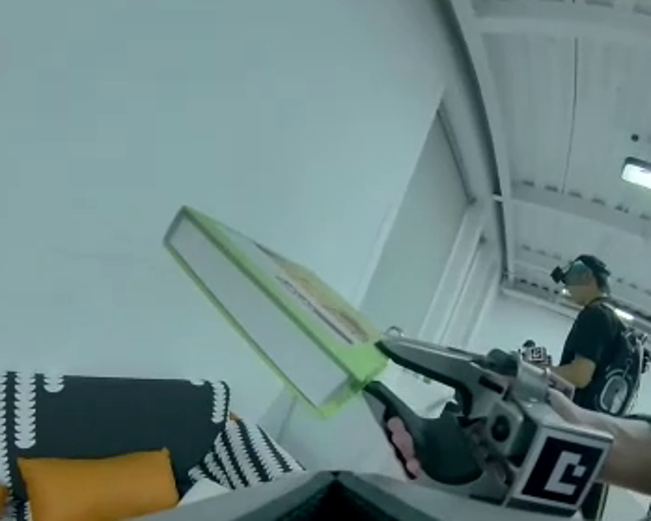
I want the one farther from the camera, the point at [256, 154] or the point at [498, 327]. the point at [498, 327]
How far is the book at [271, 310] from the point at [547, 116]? About 271.8 cm, straight-line.
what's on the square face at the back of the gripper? a black and white square marker
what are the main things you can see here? a book, grippers, cushions, a sofa and a person
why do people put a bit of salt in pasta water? it seasons the pasta as it cooks so it tastes less bland.
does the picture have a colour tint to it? yes, a cool bluish-green tint
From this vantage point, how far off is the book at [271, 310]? 15.6 cm or so.
